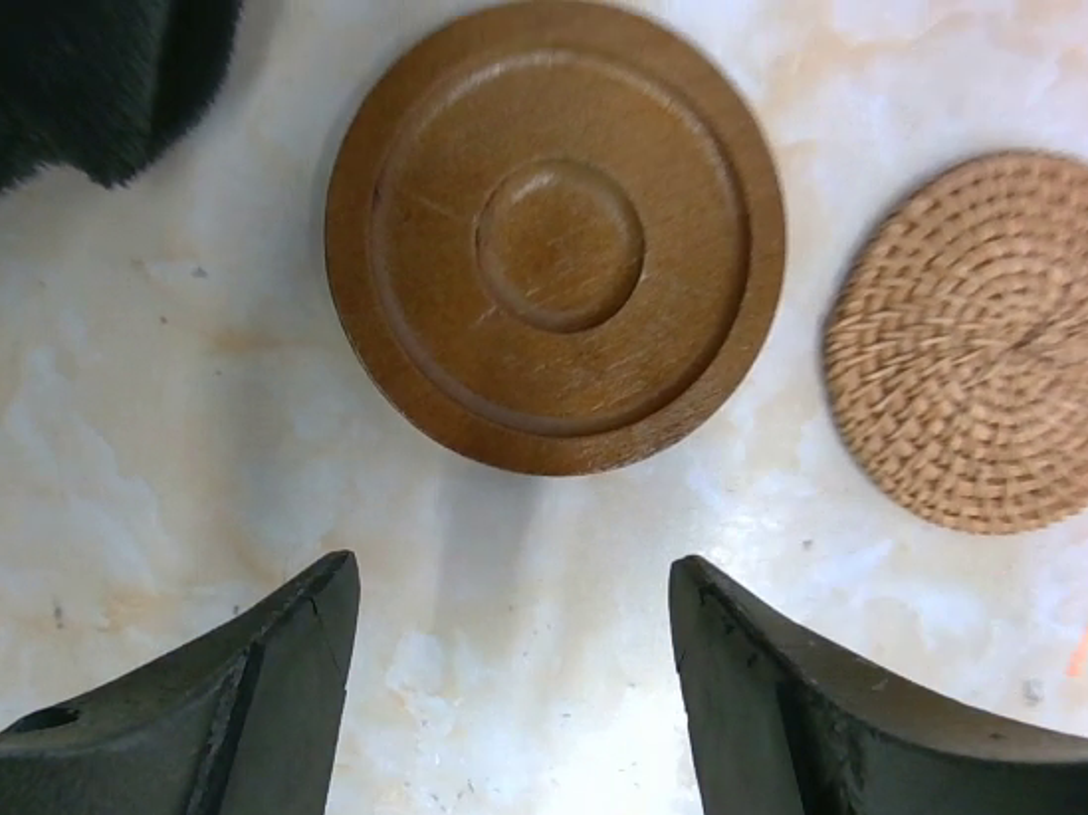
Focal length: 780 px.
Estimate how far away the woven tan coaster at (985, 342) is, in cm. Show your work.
Real span ≈ 9.7 cm
Edge pixels: (978, 157), (978, 532)
Apparent span = 532 - 157 = 375 px
Distance from the camera = focal length * real span / apparent span = 780 * 9.7 / 375 = 20.2 cm
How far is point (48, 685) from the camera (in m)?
0.193
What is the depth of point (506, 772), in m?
0.207
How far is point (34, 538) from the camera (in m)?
0.188
